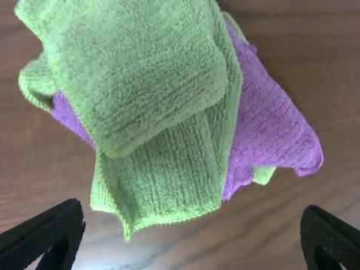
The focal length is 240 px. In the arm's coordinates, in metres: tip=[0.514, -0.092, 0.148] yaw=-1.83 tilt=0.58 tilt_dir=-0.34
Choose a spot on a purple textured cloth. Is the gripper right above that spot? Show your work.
Purple textured cloth: at (272, 127)
Spot straight below the gripper: (183, 191)
Offset right in the image ~ 0.070 m
Offset up in the image ~ 0.056 m
Image right, in the arm's axes = (cos(yaw), sin(yaw)) = (cos(-1.83), sin(-1.83)) = (-0.256, -0.967)
Image up, in the arm's axes = (-sin(yaw), cos(yaw)) = (0.967, -0.256)
Move = offset right * image right + offset up * image up = 0.070 * (-0.256, -0.967) + 0.056 * (0.967, -0.256) = (0.036, -0.082) m
Target = tip + move = (0.514, -0.092) + (0.036, -0.082) = (0.550, -0.174) m
Distance to move = sqrt(0.036**2 + (-0.082)**2) = 0.090 m
Lined up (within 0.02 m)? 0.090 >= 0.02, so no
